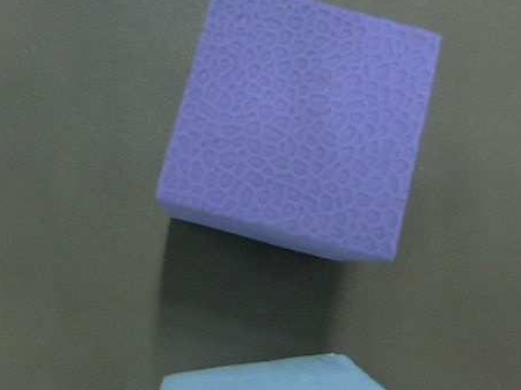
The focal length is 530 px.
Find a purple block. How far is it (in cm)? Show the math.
Location: (293, 149)
Edge pixels: (185, 93), (415, 155)
Size in pixels = √((415 − 185)² + (155 − 93)²) = 238 px
True size ≈ 6.1 cm
Depth = focal length × true size / size in pixels = 530 × 6.1 / 238 = 13.6 cm
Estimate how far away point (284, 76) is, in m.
0.136
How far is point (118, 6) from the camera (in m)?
0.201
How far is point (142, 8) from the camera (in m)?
0.201
